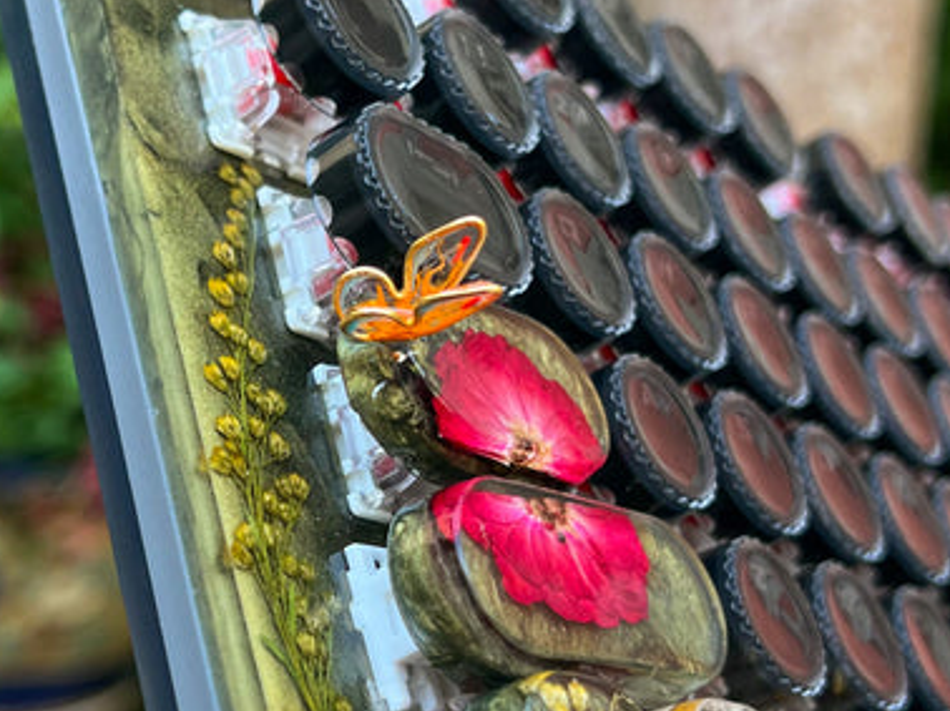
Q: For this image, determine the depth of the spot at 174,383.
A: Approx. 19.0 centimetres
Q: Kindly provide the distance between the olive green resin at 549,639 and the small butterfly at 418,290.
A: Approx. 3.4 centimetres
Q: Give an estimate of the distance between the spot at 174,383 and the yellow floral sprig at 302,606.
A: Approx. 2.4 centimetres
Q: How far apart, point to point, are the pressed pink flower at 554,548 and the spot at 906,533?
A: Approx. 8.5 centimetres
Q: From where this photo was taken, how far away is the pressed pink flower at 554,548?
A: Approx. 18.9 centimetres
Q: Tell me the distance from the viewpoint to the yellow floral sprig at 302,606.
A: Approx. 18.9 centimetres
